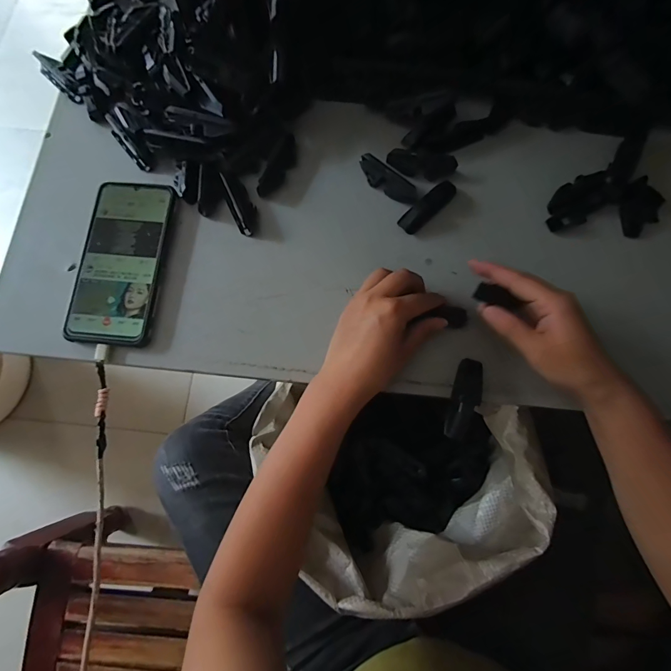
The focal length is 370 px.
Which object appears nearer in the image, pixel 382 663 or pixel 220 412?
pixel 382 663

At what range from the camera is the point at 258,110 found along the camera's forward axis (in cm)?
37.9

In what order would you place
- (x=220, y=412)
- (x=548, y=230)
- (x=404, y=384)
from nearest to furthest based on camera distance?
(x=404, y=384) < (x=548, y=230) < (x=220, y=412)

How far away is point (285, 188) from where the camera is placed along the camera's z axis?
0.400 metres

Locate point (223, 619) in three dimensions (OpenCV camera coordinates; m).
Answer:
(-0.073, 0.186, 0.243)

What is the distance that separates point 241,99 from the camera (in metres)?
0.373

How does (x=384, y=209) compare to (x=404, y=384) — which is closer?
(x=404, y=384)

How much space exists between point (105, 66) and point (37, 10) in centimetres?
142.8

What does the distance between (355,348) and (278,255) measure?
13.9cm

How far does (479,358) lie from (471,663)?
301mm

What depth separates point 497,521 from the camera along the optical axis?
1.470ft

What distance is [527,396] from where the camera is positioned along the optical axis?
13.72 inches

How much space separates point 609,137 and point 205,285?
0.462 meters

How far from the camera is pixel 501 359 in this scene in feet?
1.159

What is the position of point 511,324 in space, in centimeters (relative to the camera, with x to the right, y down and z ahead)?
(14.8, -0.9, 31.1)

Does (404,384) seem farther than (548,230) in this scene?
No

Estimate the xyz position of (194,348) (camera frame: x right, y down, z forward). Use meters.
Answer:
(-0.137, 0.013, 0.363)

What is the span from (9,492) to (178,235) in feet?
3.042

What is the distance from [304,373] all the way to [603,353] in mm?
250

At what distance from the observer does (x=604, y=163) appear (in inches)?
15.90

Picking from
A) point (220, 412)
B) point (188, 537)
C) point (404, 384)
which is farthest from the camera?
point (220, 412)

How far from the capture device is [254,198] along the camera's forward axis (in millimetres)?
396

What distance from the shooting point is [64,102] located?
0.422 m
